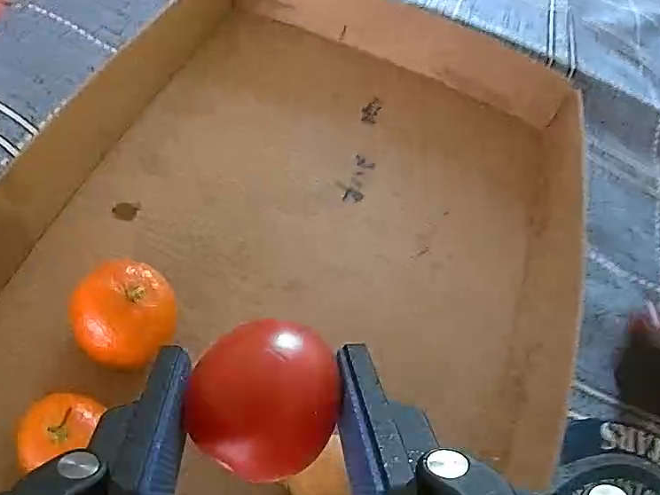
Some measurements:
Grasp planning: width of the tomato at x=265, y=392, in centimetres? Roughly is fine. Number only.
3
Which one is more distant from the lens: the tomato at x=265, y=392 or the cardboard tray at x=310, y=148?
cardboard tray
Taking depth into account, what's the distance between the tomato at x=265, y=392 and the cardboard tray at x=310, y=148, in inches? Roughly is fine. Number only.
6
